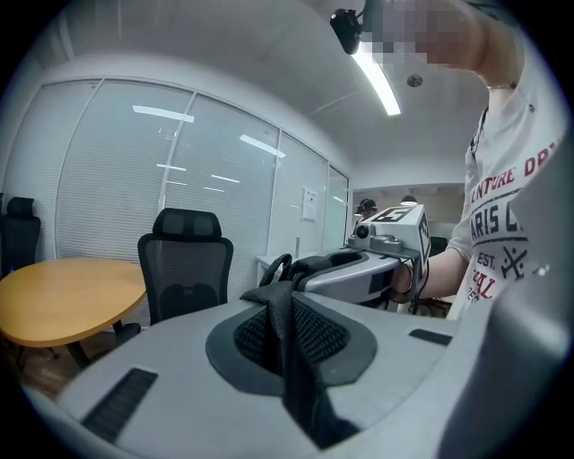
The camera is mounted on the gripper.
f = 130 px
Operator: depth of the spot at pixel (204, 290)
Report lengths in meters. Just the number.
Robot: 0.65
Operator: distance from camera to the spot at pixel (215, 179) (meters)? Just the number.
Robot: 1.12
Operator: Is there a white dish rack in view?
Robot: No
